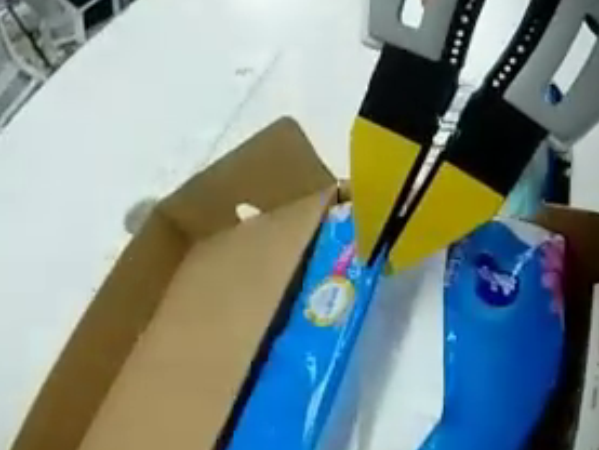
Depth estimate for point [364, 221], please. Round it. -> ~5 in
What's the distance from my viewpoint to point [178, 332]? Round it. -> ~10 in
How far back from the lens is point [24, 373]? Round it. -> ~13 in
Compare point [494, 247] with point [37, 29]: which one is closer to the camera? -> point [494, 247]
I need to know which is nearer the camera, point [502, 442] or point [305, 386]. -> point [502, 442]
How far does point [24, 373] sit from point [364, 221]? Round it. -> ~13 in
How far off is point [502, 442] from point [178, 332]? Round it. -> ~7 in
